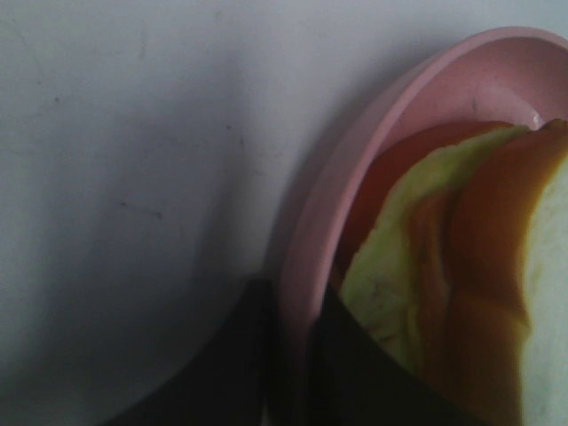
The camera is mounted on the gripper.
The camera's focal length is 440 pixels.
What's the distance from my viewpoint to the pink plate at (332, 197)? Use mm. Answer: The camera is 103 millimeters from the pink plate at (332, 197).
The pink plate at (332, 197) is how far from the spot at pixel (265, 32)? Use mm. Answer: Straight line: 60 millimeters.
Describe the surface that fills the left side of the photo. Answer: It is a plain, smooth grey surface with a few small dark specks and some shadow.
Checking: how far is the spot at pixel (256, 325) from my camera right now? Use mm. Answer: Estimated at 90 millimeters.
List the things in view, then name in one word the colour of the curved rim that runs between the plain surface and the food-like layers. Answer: Pink
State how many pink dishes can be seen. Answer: Just one
